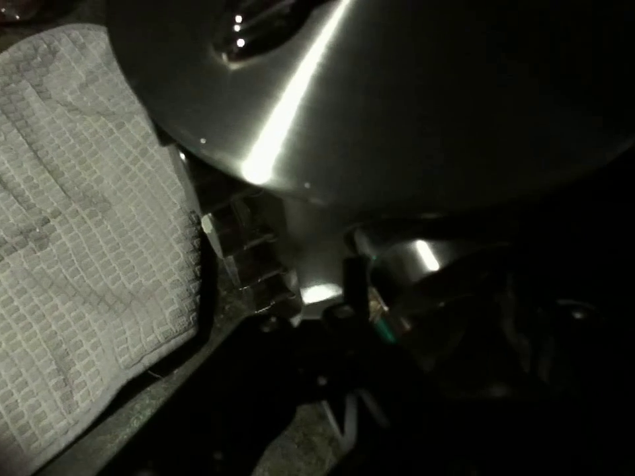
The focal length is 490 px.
[request] Give me the depth of the spot at [10, 210].
[A] 50 cm
[B] 29 cm
[reply] A
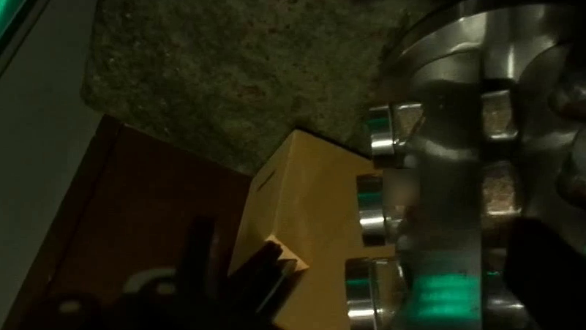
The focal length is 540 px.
[request] Give me the depth of the wooden knife block located at [320, 203].
[A] 44 cm
[B] 30 cm
[reply] A
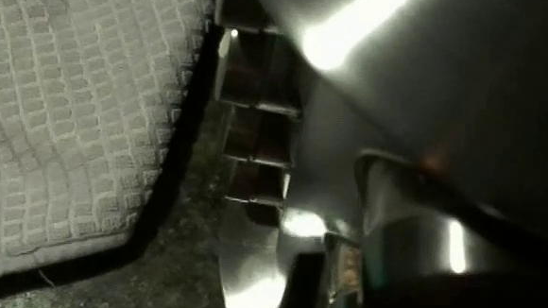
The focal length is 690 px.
[request] Give me the depth of the spot at [217, 165].
[A] 29 cm
[B] 73 cm
[C] 46 cm
[reply] C
